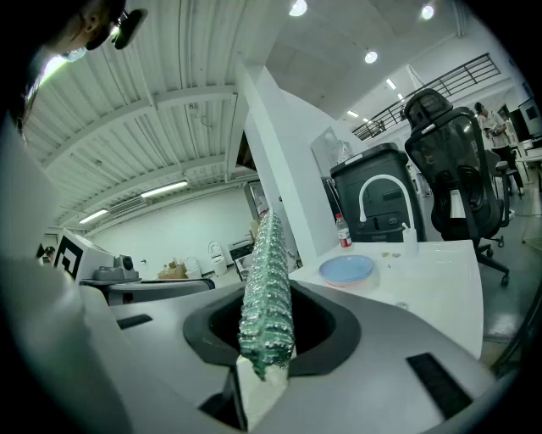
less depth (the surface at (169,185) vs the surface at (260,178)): The surface at (260,178)
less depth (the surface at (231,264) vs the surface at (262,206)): The surface at (262,206)
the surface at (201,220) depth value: 3.8 meters
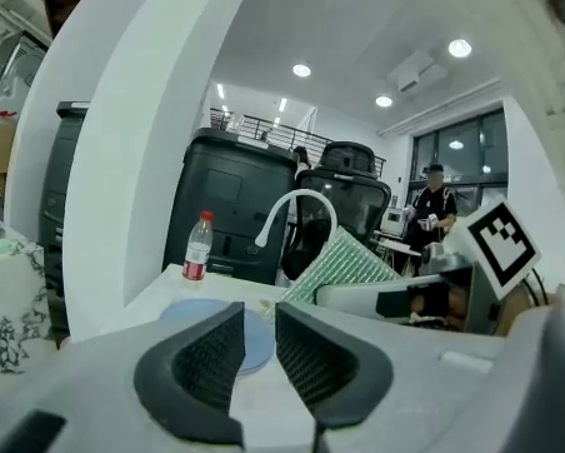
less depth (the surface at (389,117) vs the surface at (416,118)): The surface at (416,118)
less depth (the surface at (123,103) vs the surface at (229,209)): The surface at (123,103)
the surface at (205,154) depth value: 0.7 meters
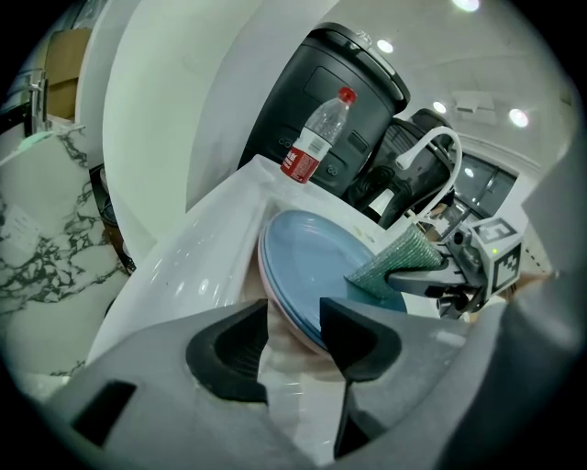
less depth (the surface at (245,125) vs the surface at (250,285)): The surface at (250,285)
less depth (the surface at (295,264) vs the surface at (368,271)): The surface at (295,264)
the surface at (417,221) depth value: 0.3 meters
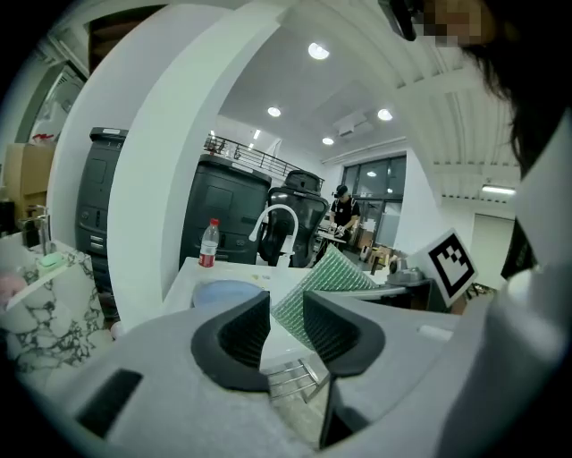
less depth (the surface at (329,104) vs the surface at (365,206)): The surface at (329,104)
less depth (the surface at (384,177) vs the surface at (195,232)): The surface at (195,232)
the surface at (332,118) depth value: 4.4 meters
